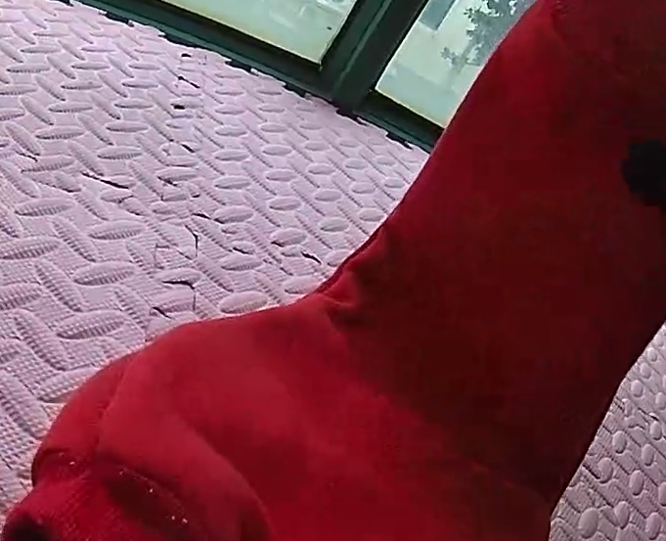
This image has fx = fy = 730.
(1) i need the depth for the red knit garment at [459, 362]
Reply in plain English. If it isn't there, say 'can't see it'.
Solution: 260 mm.
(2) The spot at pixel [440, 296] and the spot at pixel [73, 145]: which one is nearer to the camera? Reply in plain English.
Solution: The spot at pixel [440, 296] is the nearer one.
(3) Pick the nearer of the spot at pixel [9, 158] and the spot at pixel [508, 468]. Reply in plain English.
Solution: The spot at pixel [508, 468] is the nearer one.
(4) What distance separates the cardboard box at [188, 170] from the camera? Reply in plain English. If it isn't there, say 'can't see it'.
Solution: can't see it
